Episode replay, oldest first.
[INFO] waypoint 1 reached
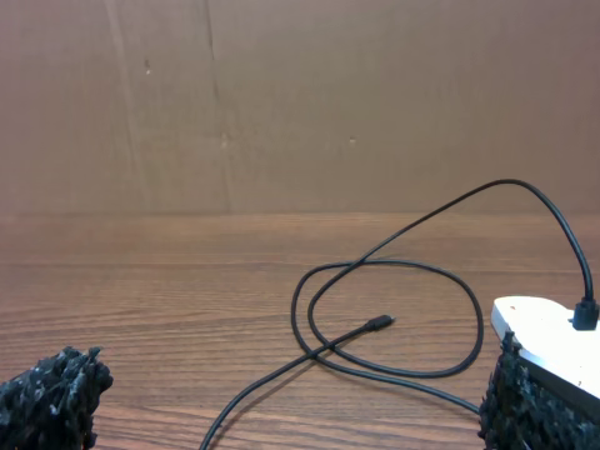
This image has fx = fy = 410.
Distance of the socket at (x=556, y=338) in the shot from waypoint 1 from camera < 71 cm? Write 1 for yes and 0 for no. 1
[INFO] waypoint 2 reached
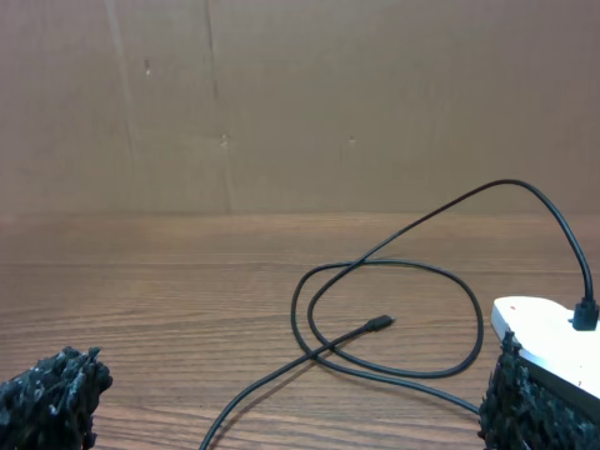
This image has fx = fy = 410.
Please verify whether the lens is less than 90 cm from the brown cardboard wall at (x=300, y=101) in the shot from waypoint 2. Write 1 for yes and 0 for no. 1
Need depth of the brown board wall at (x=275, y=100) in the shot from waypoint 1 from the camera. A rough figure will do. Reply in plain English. I'd estimate 58 cm.
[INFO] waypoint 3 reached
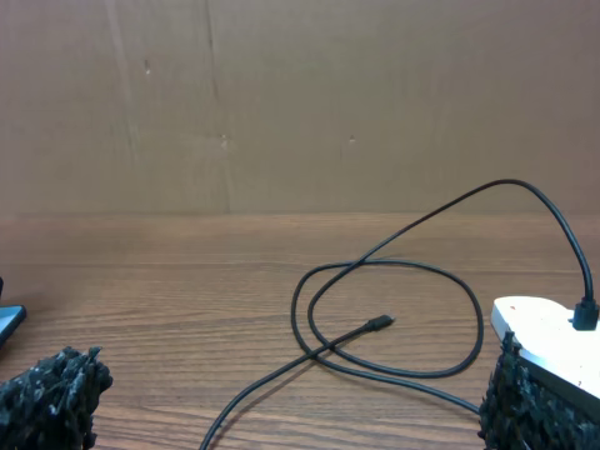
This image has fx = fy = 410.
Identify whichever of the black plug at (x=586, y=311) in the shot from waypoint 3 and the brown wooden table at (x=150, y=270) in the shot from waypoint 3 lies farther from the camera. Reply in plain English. The brown wooden table.
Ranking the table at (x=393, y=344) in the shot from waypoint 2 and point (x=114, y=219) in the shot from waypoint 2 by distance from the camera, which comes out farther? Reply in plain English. Point (x=114, y=219) in the shot from waypoint 2, it's more distant.
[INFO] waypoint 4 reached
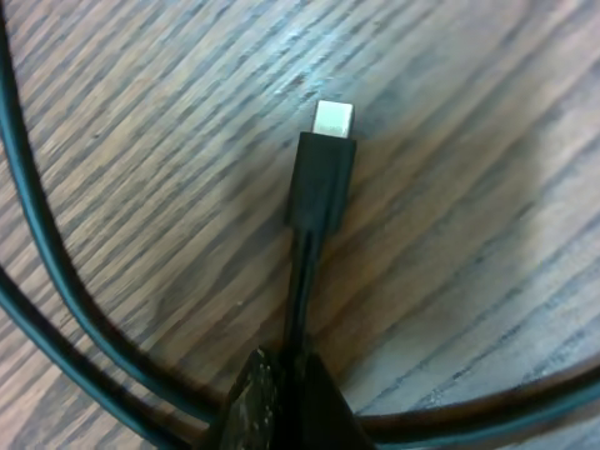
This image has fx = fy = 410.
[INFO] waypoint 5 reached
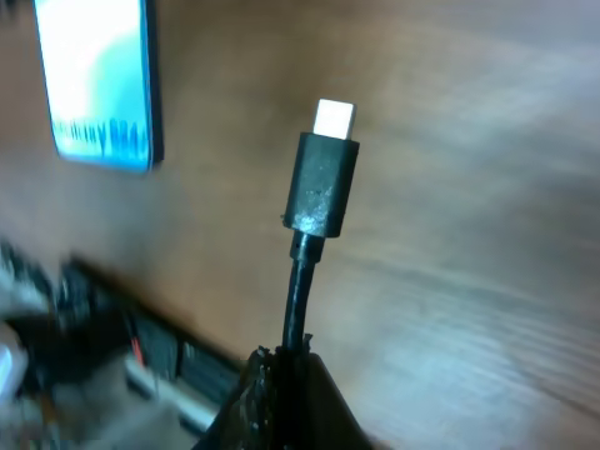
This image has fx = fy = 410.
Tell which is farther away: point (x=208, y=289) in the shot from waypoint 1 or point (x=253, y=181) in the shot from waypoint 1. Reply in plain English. That's point (x=253, y=181) in the shot from waypoint 1.
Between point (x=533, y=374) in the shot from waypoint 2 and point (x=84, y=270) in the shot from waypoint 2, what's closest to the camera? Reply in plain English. point (x=533, y=374) in the shot from waypoint 2
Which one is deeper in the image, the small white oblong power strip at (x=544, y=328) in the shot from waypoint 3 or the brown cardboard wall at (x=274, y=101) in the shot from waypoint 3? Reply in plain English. Probably the brown cardboard wall.
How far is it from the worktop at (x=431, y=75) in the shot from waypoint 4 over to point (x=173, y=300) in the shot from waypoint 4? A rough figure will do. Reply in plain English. The distance is about 8 cm.
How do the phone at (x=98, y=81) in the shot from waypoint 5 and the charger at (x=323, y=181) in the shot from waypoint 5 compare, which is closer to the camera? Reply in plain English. The nearer one is the charger.
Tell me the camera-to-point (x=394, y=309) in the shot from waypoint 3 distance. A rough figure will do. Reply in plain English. The camera is 41 cm from point (x=394, y=309) in the shot from waypoint 3.
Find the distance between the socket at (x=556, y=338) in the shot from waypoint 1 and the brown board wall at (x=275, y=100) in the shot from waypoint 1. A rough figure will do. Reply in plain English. Roughly 44 cm.
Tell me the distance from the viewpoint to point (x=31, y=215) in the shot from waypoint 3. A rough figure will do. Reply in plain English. Its depth is about 69 cm.
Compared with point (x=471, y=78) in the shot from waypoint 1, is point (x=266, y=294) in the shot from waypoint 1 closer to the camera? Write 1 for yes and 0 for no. 1
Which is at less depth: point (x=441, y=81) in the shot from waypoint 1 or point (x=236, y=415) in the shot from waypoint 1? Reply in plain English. Point (x=236, y=415) in the shot from waypoint 1 is nearer.
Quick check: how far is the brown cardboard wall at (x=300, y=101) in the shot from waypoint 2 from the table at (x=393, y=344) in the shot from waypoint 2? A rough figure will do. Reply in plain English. Close to 36 cm.
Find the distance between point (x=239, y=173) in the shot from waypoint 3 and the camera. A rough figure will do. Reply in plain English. Somewhere near 63 cm.
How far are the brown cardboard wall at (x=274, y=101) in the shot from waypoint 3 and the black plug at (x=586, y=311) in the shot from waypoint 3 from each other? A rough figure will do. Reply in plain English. It comes to 45 cm.
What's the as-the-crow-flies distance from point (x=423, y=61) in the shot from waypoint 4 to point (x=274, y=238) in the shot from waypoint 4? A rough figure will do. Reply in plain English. Looks like 5 cm.
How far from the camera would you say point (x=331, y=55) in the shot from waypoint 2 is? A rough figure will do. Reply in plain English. The depth is 55 cm.
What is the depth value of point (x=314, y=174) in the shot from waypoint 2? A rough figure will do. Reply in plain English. Its depth is about 62 cm.
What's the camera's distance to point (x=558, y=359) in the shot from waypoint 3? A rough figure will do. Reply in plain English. Roughly 28 cm.
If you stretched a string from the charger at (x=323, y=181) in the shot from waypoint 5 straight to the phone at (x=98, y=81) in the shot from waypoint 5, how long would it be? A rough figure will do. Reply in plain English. 47 cm or so.
